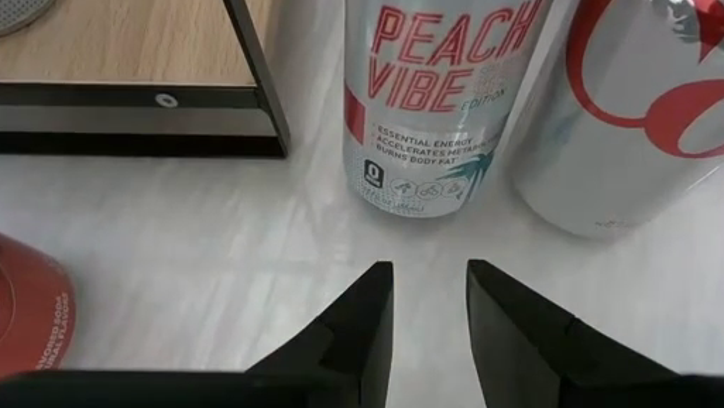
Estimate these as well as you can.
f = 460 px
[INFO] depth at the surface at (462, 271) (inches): 6.9
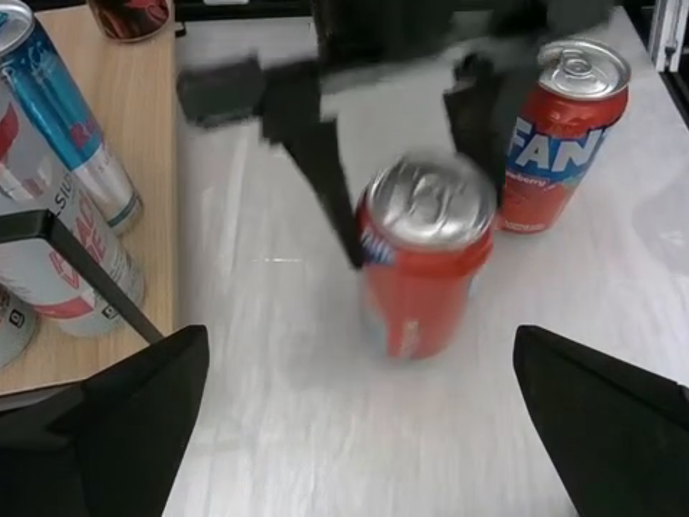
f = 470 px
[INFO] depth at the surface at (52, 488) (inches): 2.1
